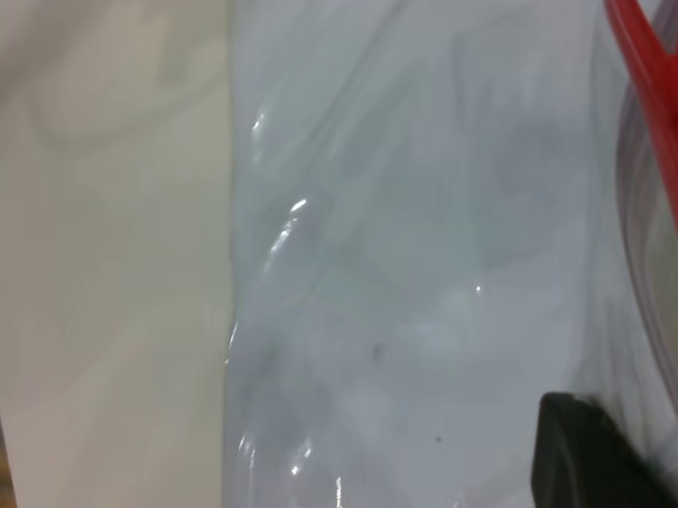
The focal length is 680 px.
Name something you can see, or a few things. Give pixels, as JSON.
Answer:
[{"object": "red strip", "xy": [649, 107]}]

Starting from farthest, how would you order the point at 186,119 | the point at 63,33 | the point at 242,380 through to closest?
the point at 63,33 > the point at 186,119 > the point at 242,380

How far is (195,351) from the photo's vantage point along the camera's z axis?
0.28 meters

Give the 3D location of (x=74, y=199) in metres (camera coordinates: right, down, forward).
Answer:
(-0.145, -0.030, 0.375)

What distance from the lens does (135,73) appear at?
375 mm

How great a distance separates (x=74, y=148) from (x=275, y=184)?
163 millimetres

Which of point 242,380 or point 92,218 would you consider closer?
point 242,380

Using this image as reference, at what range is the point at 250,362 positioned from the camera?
0.873 feet

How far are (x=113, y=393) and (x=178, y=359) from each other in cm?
4.2

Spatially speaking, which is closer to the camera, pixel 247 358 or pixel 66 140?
pixel 247 358

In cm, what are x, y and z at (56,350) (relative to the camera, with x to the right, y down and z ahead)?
(-14.2, 4.8, 34.3)

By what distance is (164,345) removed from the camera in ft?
0.97

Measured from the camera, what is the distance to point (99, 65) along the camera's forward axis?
0.40m

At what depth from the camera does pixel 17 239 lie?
15.71 inches

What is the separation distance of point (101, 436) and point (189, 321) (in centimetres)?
6.8

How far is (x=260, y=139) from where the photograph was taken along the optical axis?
30.3 centimetres

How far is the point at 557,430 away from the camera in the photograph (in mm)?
108

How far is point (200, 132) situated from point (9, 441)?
0.603 feet
